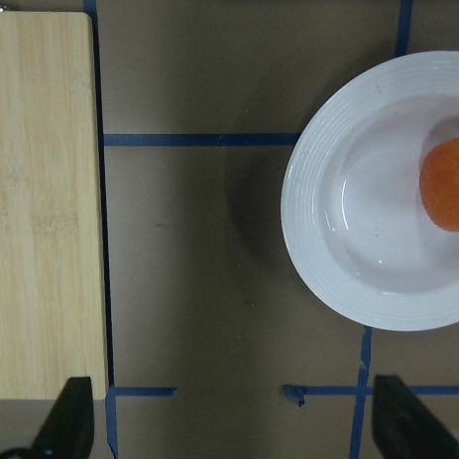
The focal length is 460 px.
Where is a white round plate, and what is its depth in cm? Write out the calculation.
Location: (367, 250)
Opposite edges: (394, 58), (394, 329)
Span in the image = 329 − 58 = 271 px
True span ≈ 21.7 cm
Distance from the camera = focal length × true span / span in the image = 460 × 21.7 / 271 = 36.8 cm
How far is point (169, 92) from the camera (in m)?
0.365
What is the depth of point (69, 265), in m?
0.394
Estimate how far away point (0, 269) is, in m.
0.394
